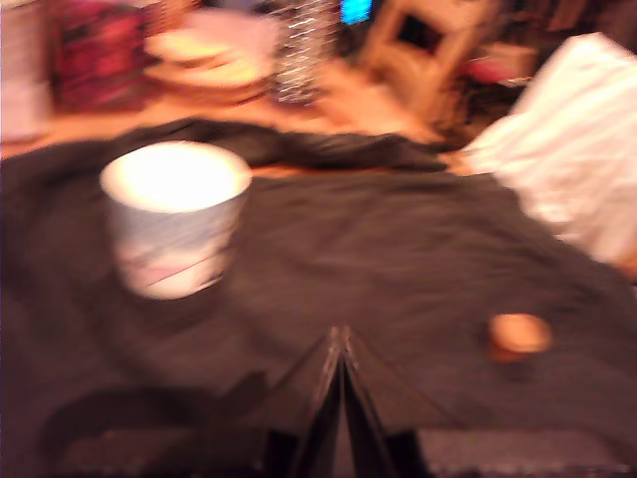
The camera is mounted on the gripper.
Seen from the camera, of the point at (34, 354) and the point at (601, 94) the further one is the point at (601, 94).
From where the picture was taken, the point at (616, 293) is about 42 centimetres away.
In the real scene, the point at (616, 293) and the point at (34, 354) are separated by 47 centimetres, point to point.
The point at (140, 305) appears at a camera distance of 30 centimetres.
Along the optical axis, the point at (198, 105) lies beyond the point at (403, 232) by 17 centimetres.
